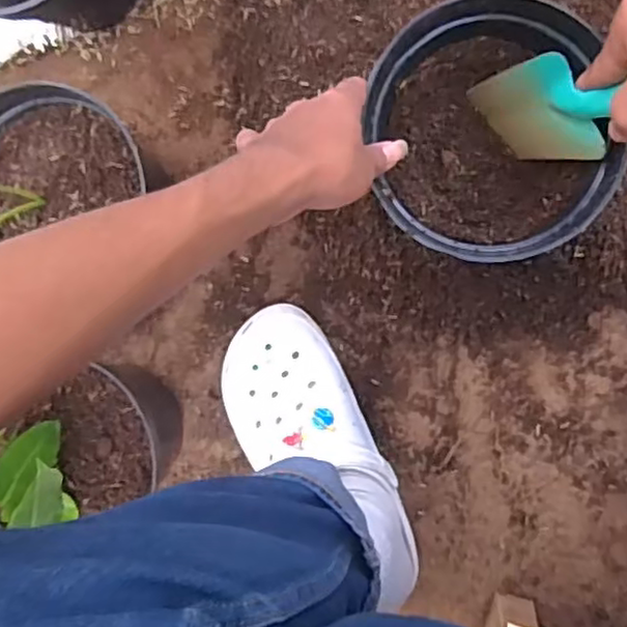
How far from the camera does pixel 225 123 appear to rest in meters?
0.645

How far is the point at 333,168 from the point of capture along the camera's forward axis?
1.170 feet

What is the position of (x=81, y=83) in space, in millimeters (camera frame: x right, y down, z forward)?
(-223, -225, 664)

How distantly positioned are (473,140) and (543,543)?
1.180 feet

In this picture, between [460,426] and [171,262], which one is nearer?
[171,262]

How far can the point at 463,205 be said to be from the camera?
1.611 feet

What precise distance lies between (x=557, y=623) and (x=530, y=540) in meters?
0.075

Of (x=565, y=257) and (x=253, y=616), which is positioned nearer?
(x=253, y=616)

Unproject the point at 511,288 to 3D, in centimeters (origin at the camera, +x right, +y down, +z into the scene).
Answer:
(16.5, -2.3, 55.8)

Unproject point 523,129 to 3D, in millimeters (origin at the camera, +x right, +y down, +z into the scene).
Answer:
(158, -139, 492)

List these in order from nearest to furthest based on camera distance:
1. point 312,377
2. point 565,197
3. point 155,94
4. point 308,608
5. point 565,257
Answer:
1. point 308,608
2. point 565,197
3. point 565,257
4. point 312,377
5. point 155,94

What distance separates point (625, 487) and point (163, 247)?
0.492 m

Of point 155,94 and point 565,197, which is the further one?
point 155,94

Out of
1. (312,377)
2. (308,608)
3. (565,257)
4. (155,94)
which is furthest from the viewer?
(155,94)

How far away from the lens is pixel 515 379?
0.610m

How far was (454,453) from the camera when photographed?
62.4cm

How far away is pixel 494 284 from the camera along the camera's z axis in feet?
1.837

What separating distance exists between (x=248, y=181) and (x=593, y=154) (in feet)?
0.841

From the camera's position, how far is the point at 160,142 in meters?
0.656

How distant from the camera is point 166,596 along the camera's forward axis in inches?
9.70

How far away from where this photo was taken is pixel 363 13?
1.804ft

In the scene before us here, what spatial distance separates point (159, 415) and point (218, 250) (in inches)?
15.56

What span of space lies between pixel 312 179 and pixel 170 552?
0.602 ft
